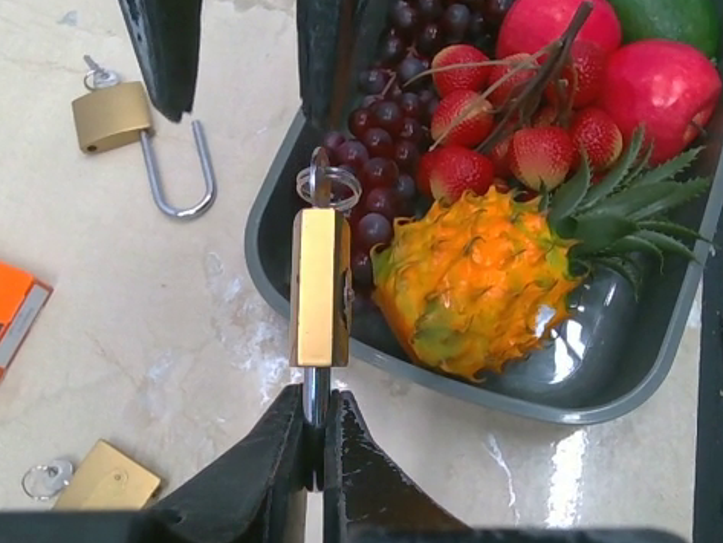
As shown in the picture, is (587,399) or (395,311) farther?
(587,399)

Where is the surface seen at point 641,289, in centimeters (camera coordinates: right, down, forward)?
(17.0, 1.1, 36.3)

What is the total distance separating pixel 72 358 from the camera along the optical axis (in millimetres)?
402

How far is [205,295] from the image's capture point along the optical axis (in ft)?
1.356

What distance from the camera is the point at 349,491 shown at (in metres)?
0.083

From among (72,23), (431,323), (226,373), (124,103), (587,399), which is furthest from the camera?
(72,23)

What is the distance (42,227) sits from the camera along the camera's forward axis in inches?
17.43

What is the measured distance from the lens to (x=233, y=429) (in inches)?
14.86

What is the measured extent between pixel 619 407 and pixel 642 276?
0.094 metres

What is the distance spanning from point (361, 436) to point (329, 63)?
0.070m

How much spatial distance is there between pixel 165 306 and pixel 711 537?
1.220 feet

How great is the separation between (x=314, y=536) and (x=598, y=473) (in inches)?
6.94

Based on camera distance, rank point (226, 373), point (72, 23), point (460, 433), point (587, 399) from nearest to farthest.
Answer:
point (587, 399)
point (460, 433)
point (226, 373)
point (72, 23)

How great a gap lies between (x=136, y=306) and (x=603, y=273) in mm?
313

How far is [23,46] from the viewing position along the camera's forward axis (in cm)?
51.0

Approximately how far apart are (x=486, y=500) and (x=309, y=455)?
26.8 cm

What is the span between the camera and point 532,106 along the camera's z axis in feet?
1.163

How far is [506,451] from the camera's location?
1.186 ft

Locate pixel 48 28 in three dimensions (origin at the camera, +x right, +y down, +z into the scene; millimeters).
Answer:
(-269, -208, 515)

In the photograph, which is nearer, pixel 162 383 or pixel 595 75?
pixel 595 75

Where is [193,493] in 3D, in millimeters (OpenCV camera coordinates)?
(-24, 31, 82)

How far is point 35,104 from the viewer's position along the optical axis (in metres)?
0.486

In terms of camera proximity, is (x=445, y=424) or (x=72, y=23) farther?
(x=72, y=23)
